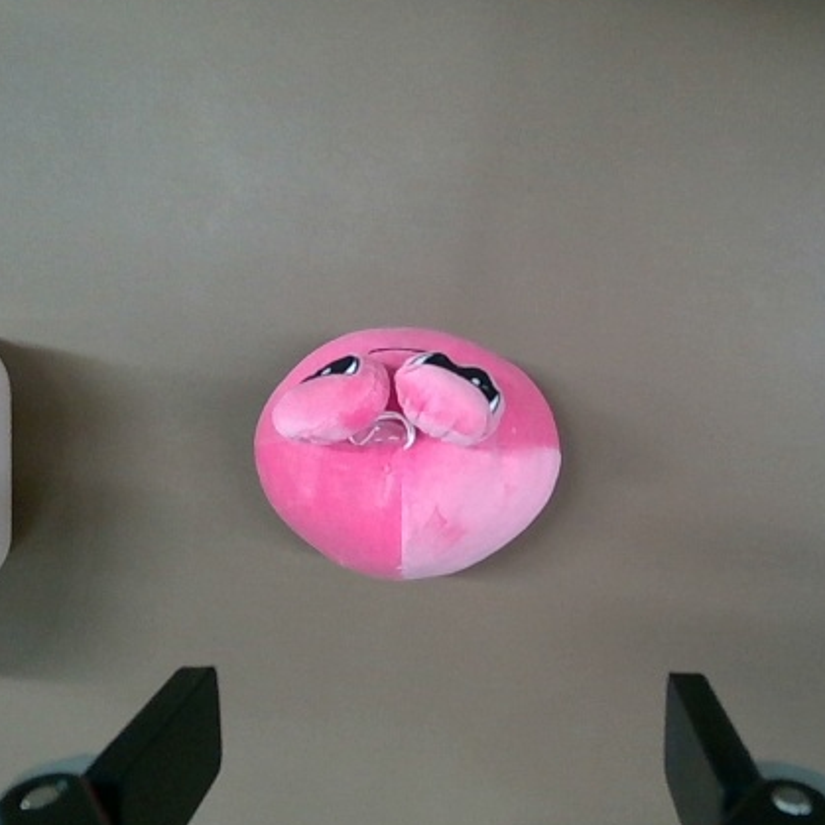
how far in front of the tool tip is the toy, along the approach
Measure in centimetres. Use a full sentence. Counting only the direction the gripper points, the toy is ahead of the jaw tips by 25.5 cm.
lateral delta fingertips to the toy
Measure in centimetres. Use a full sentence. The arm's lateral step to align the jaws with the toy is 3.5 cm to the left.
